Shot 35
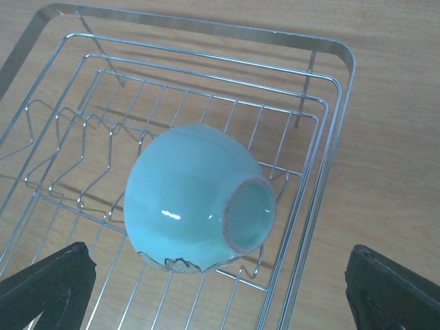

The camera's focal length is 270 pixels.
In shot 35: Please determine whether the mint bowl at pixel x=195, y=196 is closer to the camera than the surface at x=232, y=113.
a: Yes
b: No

a

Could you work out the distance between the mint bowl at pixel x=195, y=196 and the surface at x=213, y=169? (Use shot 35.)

2.1 centimetres.

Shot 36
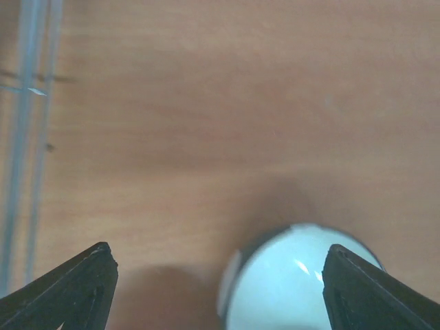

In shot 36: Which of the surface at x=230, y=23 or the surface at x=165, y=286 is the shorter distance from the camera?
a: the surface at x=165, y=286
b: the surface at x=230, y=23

a

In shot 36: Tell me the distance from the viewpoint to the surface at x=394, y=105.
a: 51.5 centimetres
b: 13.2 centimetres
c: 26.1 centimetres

c

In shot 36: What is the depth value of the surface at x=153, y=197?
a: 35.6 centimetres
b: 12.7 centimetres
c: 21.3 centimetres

c

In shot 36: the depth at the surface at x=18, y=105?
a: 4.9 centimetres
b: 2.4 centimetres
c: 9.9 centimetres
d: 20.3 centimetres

d

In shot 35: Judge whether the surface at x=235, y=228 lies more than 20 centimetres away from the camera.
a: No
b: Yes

a

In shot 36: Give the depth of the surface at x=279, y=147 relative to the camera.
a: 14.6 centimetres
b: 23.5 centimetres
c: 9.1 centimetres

b

